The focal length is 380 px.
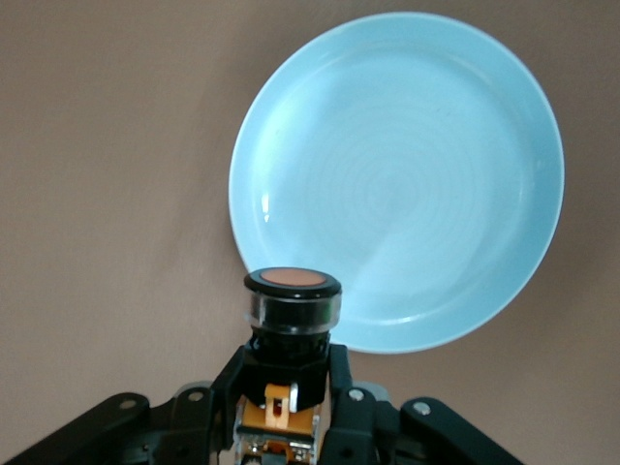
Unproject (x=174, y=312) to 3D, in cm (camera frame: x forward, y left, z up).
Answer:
(23.1, 8.5, -4.7)

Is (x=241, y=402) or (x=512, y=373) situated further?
(x=512, y=373)

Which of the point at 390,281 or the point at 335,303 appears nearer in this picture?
the point at 335,303

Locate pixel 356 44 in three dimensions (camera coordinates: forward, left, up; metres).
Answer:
(0.193, -0.022, 0.099)

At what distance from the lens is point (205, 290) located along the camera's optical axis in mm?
229

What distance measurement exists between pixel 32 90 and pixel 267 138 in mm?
130

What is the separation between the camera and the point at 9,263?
0.723 ft

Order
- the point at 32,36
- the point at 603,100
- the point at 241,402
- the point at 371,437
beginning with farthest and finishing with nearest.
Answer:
1. the point at 603,100
2. the point at 32,36
3. the point at 241,402
4. the point at 371,437

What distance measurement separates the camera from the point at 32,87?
202mm

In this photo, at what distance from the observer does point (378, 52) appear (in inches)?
7.71

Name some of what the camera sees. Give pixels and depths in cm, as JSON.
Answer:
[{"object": "orange switch", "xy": [292, 309], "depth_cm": 12.6}]

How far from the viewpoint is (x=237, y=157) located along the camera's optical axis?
0.659 feet

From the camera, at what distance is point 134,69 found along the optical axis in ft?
0.664

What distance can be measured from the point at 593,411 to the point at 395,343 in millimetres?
161

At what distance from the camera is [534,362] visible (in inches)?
9.87

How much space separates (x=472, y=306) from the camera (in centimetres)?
22.8

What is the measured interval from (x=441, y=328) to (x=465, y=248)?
0.051m

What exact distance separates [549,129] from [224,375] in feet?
0.670
